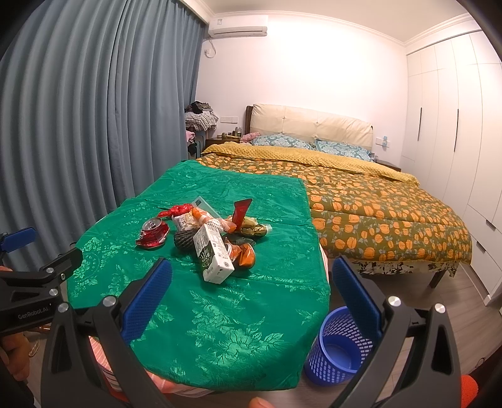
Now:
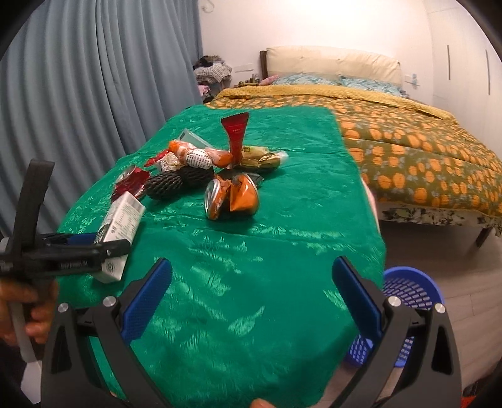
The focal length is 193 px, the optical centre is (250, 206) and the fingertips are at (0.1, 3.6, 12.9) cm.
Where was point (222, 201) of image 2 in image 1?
[235, 259]
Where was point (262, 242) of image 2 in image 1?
[259, 283]
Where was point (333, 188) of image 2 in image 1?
[300, 252]
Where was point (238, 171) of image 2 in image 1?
[239, 236]
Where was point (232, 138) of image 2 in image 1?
[238, 214]
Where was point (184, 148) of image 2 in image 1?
[205, 217]
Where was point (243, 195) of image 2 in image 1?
[247, 257]
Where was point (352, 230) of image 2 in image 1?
[311, 278]
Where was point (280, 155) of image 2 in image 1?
[267, 228]
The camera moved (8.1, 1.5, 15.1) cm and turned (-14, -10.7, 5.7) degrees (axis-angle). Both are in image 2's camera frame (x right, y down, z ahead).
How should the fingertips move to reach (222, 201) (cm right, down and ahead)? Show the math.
Same point in image 1: (235, 259)
Lens distortion: small
Without the rotation = (235, 259) rotated by (14, 10.7, -5.7) degrees = (274, 210)
Parallax in x = 274 - 222 = 52 px
Pixels from centre = 274 - 250 = 24 px
Depth = (focal length * move right - pixels from centre * move ahead) / parallax = (193 * 8.1 - 24 * 15.1) / 52 = (1563.3 - 362.4) / 52 = 1200.9 / 52 = 23.1 cm
Right of the camera = (x - centre x) * depth / focal length = (222 - 250) * 23.1 / 193 = -3.4 cm
Down from the camera = (y - centre y) * depth / focal length = (201 - 206) * 23.1 / 193 = -0.6 cm
From the fingertips = (right, down, depth) - fingertips = (-3.4, -0.6, 23.1) - (0.1, 3.6, 12.9) = (-3.5, -4.2, 10.2) cm
Would the fingertips close on that exact spot? no
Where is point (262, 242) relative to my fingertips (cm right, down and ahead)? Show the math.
Same point in image 1: (259, 283)
Lens distortion: small
Without the rotation = (259, 283) rotated by (14, 10.7, -5.7) degrees = (299, 231)
Parallax in x = 299 - 262 = 37 px
Pixels from centre = 299 - 250 = 49 px
Depth = (focal length * move right - pixels from centre * move ahead) / parallax = (193 * 8.1 - 49 * 15.1) / 37 = (1563.3 - 739.9) / 37 = 823.4 / 37 = 22.3 cm
Right of the camera = (x - centre x) * depth / focal length = (262 - 250) * 22.3 / 193 = 1.4 cm
Down from the camera = (y - centre y) * depth / focal length = (242 - 206) * 22.3 / 193 = 4.2 cm
From the fingertips = (right, down, depth) - fingertips = (1.4, 4.2, 22.3) - (0.1, 3.6, 12.9) = (1.3, 0.6, 9.4) cm
Would the fingertips close on that exact spot? no
